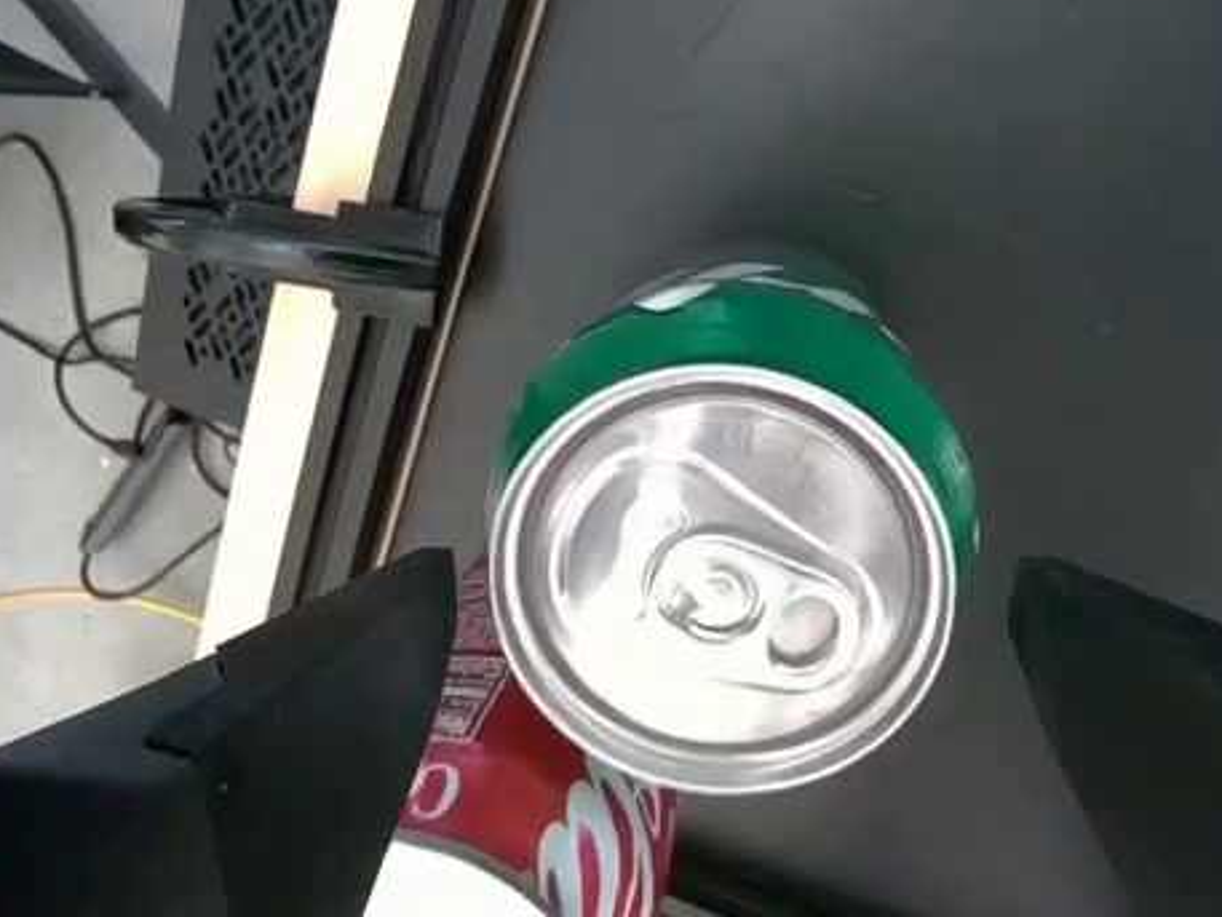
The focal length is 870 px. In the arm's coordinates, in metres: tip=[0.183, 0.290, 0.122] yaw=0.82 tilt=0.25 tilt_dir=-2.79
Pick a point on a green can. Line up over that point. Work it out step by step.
Green can: pixel (734, 533)
Spot straight below the gripper: (743, 595)
Offset right in the image ≈ 0.000 m
Offset up in the image ≈ 0.013 m
Image right, in the arm's axes = (cos(yaw), sin(yaw)) = (cos(0.82), sin(0.82)) = (0.682, 0.731)
Image up, in the arm's axes = (-sin(yaw), cos(yaw)) = (-0.731, 0.682)
Move = offset right × image right + offset up × image up = 0.000 × (0.682, 0.731) + 0.013 × (-0.731, 0.682) = (-0.010, 0.009) m
Target = tip + move = (0.183, 0.290) + (-0.010, 0.009) = (0.173, 0.299) m
Distance to move = √((-0.010)² + 0.009²) = 0.013 m
Lined up already (within 0.02 m)? 0.013 < 0.02, so yes
